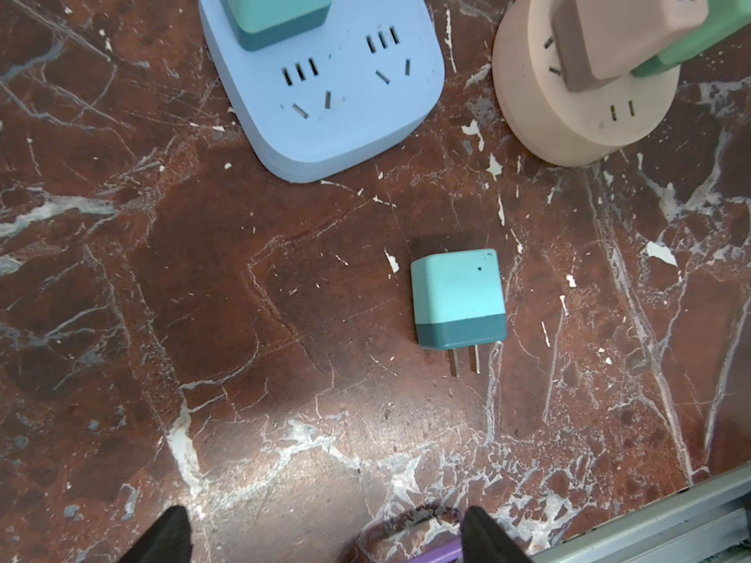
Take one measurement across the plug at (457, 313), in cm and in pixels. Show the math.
Real size ≈ 4.5 cm
Opposite edges: (414, 319), (504, 307)
Size in pixels = sqrt((504 - 414)^2 + (319 - 307)^2) = 91 px
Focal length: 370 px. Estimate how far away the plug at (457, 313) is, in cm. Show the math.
Depth = focal length * real size / size in pixels = 370 * 4.5 / 91 = 18.3 cm
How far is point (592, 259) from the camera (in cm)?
22.9
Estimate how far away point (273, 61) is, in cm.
15.6
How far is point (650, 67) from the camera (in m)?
0.190
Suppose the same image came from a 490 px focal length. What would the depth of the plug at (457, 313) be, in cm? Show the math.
Depth = focal length * real size / size in pixels = 490 * 4.5 / 91 = 24.2 cm
